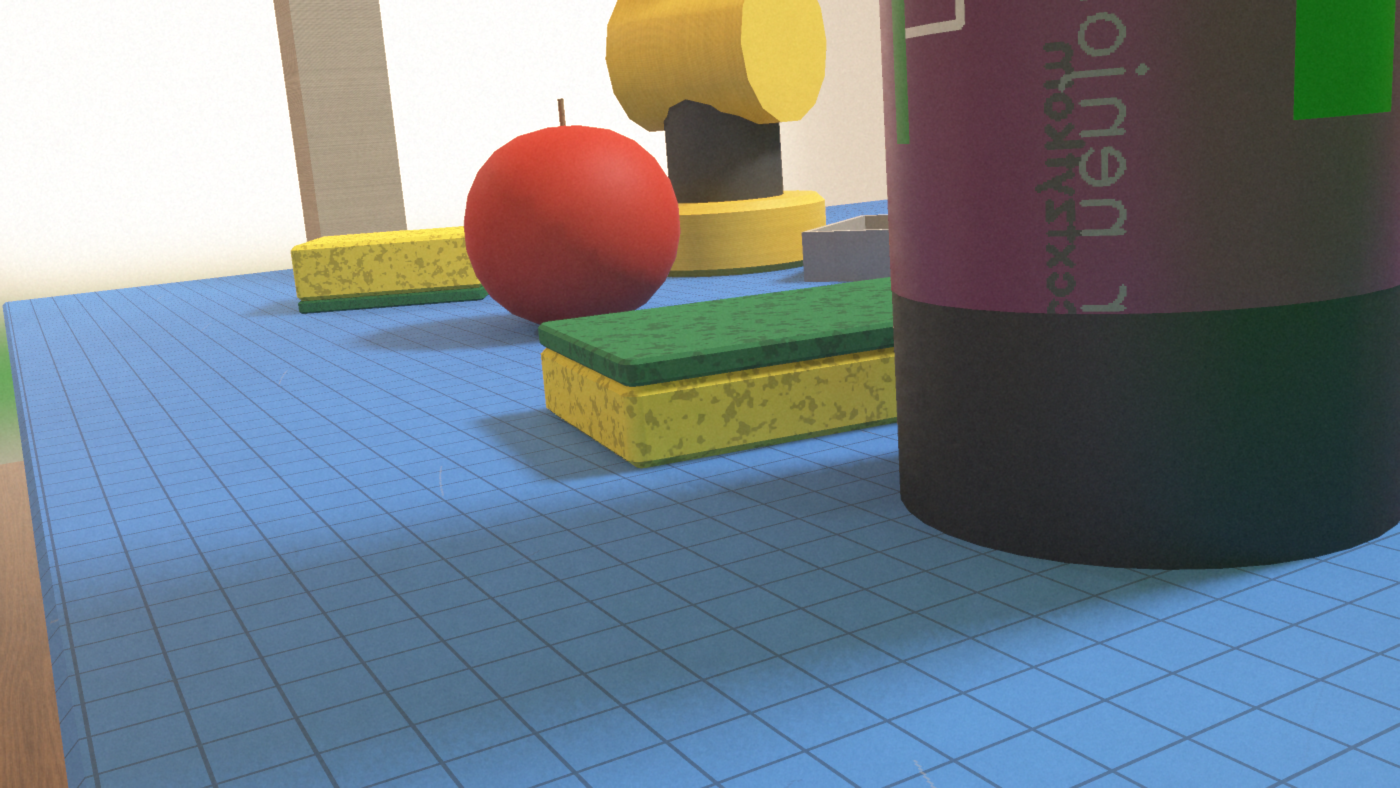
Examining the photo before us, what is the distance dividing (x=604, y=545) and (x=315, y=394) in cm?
19.3

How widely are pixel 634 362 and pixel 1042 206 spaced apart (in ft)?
0.341

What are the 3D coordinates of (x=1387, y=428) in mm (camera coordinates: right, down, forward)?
(108, 5, 194)

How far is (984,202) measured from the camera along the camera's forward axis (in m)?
0.193

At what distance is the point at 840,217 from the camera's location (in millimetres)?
910

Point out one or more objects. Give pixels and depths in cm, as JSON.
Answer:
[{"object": "sponge", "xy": [725, 371], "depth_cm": 27.2}]

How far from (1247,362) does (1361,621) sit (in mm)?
39

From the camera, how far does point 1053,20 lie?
17.9cm

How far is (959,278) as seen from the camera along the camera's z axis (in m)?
0.200

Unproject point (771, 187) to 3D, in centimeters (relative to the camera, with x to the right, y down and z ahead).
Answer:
(3.6, -10.4, 62.5)

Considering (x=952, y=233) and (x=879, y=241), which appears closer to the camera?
(x=952, y=233)

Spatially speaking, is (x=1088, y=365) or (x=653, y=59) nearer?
(x=1088, y=365)

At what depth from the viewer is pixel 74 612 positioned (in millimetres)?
208

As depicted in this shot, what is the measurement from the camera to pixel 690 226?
60.1cm

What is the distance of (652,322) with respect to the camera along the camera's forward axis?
31.3 centimetres

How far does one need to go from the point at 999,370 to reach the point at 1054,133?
0.038 m

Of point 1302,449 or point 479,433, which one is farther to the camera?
point 479,433

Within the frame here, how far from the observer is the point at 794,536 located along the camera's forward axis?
0.219 meters
